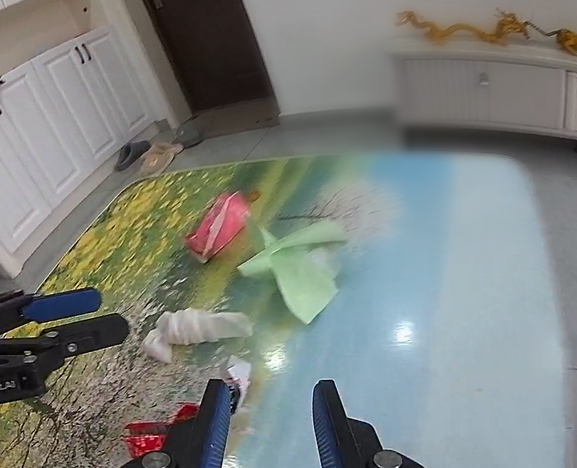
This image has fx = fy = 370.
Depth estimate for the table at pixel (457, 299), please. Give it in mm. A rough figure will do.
around 242 millimetres
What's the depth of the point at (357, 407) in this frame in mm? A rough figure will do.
around 201 millimetres
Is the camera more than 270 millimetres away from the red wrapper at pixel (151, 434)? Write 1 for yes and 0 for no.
0
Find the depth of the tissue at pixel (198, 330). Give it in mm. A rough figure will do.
around 263 millimetres
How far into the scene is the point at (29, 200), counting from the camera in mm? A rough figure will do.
around 1642 millimetres
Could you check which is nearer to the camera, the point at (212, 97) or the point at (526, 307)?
the point at (526, 307)
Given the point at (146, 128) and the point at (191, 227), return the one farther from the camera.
the point at (146, 128)
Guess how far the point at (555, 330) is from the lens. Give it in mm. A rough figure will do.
around 198 millimetres
